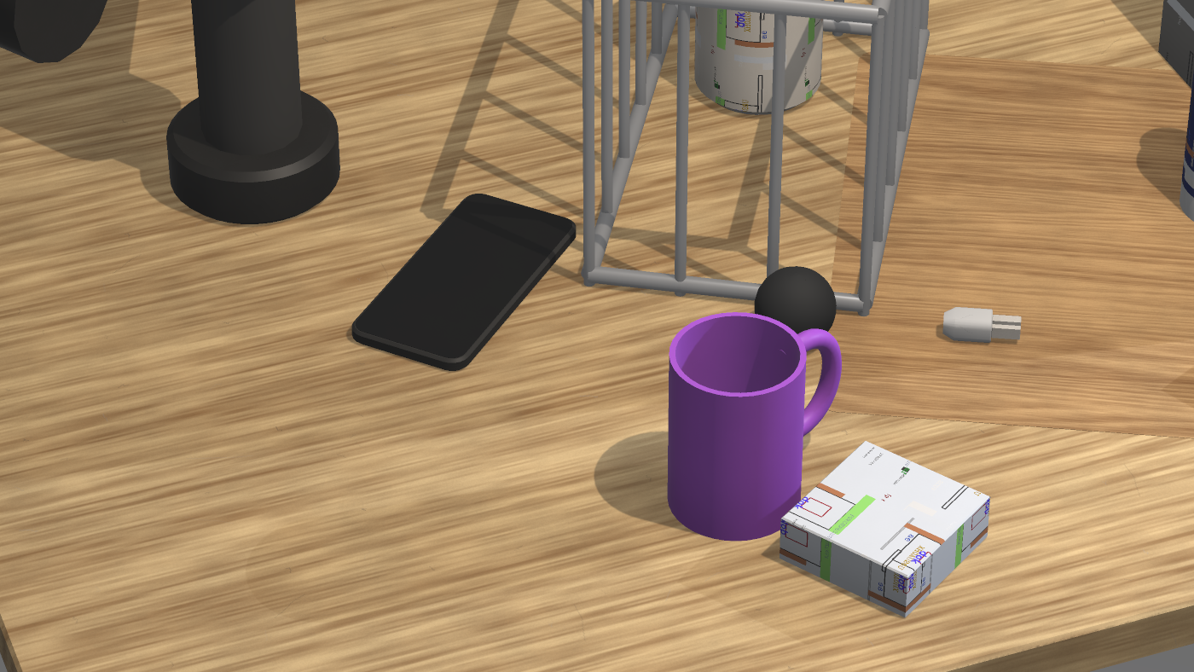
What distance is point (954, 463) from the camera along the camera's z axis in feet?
6.346

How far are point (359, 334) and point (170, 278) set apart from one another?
12.0 cm

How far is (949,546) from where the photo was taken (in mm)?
1853

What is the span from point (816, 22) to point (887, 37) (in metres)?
0.175

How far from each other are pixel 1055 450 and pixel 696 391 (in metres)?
0.214

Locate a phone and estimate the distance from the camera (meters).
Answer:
[464,281], 2.042 meters

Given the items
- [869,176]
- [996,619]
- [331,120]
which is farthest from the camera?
[331,120]

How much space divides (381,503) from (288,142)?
0.892 ft

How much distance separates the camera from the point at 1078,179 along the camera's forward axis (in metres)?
2.129

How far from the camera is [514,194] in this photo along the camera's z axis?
83.42 inches

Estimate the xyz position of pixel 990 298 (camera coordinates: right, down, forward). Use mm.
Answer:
(209, -20, 2043)

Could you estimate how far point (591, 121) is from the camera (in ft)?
6.518

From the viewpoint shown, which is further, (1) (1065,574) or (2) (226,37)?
(2) (226,37)

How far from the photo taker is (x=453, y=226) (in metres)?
2.082

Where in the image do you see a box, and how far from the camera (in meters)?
(884, 528), 1.853 meters

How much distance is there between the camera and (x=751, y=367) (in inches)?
74.81

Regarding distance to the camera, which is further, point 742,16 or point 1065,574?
point 742,16

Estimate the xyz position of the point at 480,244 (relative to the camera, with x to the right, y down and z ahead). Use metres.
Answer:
(-0.063, -0.049, 2.069)

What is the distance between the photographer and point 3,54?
2231 millimetres
